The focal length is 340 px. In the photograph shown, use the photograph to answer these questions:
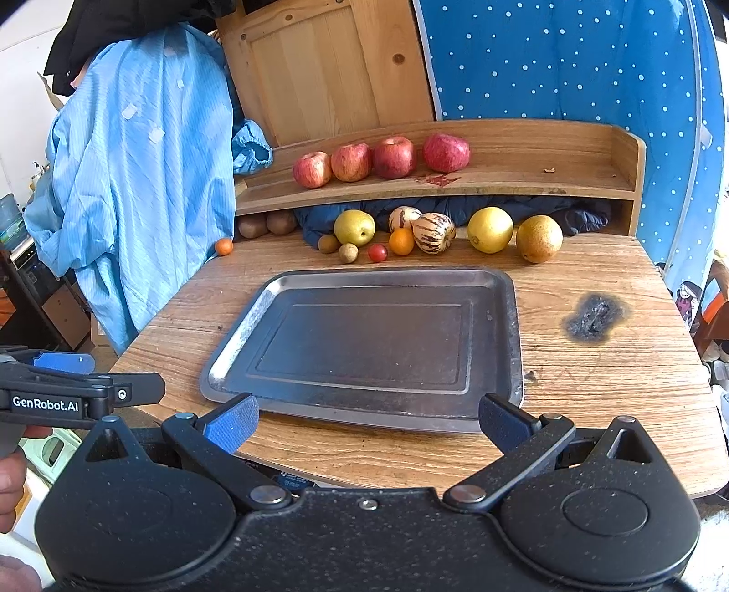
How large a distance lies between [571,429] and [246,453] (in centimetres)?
24.5

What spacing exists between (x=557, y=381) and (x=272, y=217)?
1.557ft

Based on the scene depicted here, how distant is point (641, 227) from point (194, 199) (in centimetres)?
73.0

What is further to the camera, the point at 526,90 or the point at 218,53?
the point at 218,53

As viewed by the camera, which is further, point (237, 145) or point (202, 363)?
point (237, 145)

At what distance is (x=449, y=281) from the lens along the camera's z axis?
1.160 ft

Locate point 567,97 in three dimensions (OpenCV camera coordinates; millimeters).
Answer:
(283, -309, 350)

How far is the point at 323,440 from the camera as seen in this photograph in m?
0.245

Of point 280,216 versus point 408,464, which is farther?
point 280,216

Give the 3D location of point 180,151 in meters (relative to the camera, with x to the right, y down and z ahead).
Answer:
(-0.301, -0.260, 0.440)

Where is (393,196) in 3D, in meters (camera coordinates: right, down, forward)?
(0.033, -0.156, 0.436)

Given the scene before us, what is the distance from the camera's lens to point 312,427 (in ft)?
0.843

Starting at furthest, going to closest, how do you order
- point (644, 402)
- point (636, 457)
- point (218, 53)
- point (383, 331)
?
point (218, 53) → point (383, 331) → point (644, 402) → point (636, 457)

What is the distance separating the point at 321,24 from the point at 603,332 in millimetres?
556

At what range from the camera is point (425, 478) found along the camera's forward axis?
0.205 m

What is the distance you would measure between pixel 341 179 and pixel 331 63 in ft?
0.654

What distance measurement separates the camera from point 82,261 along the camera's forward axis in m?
0.384

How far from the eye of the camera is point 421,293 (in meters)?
0.352

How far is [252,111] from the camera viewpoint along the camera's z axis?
0.515 meters

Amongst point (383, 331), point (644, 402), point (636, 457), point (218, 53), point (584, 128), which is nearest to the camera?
point (636, 457)

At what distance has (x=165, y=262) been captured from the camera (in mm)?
458

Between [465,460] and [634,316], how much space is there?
0.219 metres

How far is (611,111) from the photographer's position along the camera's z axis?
330 mm
